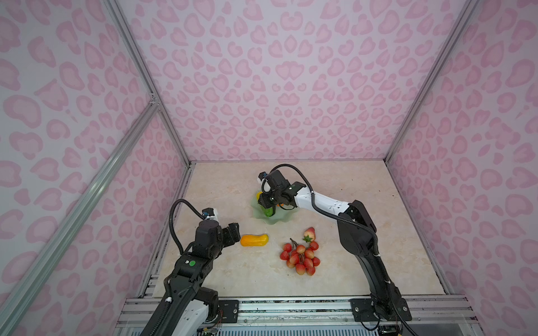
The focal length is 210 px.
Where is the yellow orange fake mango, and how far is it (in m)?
(261, 240), 0.888 m
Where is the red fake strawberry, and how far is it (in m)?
(309, 234), 0.890 m
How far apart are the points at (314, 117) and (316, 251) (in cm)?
64.0
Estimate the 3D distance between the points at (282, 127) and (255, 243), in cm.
59.5
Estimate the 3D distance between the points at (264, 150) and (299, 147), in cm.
20.4
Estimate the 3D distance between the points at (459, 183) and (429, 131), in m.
0.28
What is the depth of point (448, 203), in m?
0.84
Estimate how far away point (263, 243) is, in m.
0.89
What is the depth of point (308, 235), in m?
0.89
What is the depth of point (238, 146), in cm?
119.0
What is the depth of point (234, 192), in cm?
109.5
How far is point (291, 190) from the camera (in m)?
0.72
